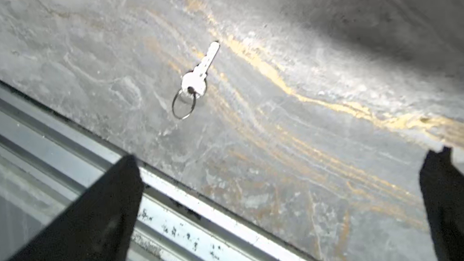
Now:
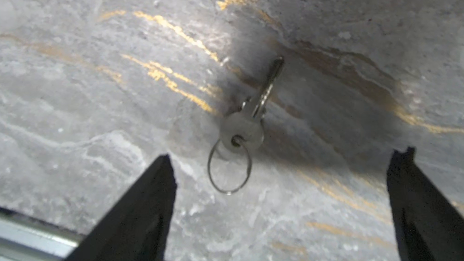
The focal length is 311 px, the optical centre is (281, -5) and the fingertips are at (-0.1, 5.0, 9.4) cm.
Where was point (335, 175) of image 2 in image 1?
[245, 121]
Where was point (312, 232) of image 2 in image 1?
[232, 157]
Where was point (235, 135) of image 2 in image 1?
[189, 87]
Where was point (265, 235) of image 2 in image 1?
[205, 155]
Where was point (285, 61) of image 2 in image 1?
[219, 45]
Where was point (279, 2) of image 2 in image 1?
[217, 10]
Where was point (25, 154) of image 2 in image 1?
[79, 84]
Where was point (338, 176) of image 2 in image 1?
[247, 121]
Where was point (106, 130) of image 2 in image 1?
[122, 75]
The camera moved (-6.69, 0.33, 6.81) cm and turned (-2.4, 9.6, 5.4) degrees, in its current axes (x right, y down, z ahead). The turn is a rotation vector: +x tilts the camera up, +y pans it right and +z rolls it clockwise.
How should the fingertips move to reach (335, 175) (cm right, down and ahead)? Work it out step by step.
Match in image 1: (245, 121)
Lens distortion: small
Without the rotation = (245, 121) rotated by (2.4, -9.6, -5.4) degrees = (204, 115)
Disparity in x = 204 − 335 = -131 px
Pixels from centre = 204 − 281 = -77 px
Depth = (focal length × move right − pixels from centre × move ahead) / disparity = (311 × (-6.69) − (-77) × 6.81) / (-131) = (-2080.59 − (-524.37)) / (-131) = -1556.22 / (-131) = 11.9 cm
Right of the camera ≈ 2.1 cm
Down from the camera ≈ 6.5 cm
Offset = (right, down, depth) − fingertips = (2.1, 6.5, 11.9) − (-0.1, 5.0, 9.4) = (2.2, 1.5, 2.5) cm
Is that point where the fingertips would close? no
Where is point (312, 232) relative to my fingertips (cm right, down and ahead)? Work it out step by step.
Match in image 1: (232, 157)
Lens distortion: small
Without the rotation = (232, 157) rotated by (2.4, -9.6, -5.4) degrees = (194, 153)
Disparity in x = 194 − 312 = -118 px
Pixels from centre = 194 − 281 = -87 px
Depth = (focal length × move right − pixels from centre × move ahead) / disparity = (311 × (-6.69) − (-87) × 6.81) / (-118) = (-2080.59 − (-592.47)) / (-118) = -1488.12 / (-118) = 12.6 cm
Right of the camera ≈ 1.3 cm
Down from the camera ≈ 9.0 cm
Offset = (right, down, depth) − fingertips = (1.3, 9.0, 12.6) − (-0.1, 5.0, 9.4) = (1.4, 4.0, 3.2) cm
Is that point where the fingertips would close? no
